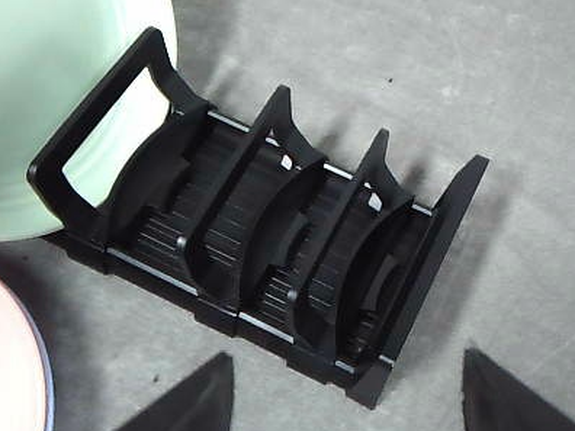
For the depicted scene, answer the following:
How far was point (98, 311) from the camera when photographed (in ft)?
1.17

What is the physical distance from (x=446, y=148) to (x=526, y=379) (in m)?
0.15

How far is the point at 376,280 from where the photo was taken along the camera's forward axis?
1.151ft

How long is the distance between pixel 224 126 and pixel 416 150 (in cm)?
11.9

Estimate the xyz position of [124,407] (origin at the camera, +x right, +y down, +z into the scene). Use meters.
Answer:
(-0.080, 0.095, 0.335)

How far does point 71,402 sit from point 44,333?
41 mm

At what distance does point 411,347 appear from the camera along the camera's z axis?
34.8 cm

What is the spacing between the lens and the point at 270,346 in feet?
1.12

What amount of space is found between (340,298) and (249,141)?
3.55 inches

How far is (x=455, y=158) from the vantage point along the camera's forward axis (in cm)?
40.3

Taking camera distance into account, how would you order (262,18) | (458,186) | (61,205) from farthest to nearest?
(262,18) > (61,205) > (458,186)

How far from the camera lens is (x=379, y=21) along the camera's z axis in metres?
0.46

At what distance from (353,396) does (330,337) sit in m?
0.04

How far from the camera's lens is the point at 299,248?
0.37m

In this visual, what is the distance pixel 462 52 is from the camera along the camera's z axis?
44.4 centimetres

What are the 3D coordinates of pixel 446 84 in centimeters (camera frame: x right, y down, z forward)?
(10.6, -8.8, 43.0)

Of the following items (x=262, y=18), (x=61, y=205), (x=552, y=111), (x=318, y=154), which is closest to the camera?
(x=61, y=205)

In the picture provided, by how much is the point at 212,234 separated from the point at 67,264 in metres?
0.08

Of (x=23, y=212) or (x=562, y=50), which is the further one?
(x=562, y=50)

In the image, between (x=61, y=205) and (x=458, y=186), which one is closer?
(x=458, y=186)

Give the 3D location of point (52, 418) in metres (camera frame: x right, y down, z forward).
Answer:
(-0.113, 0.099, 0.332)

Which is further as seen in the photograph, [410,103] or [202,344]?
[410,103]

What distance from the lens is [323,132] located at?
1.352ft
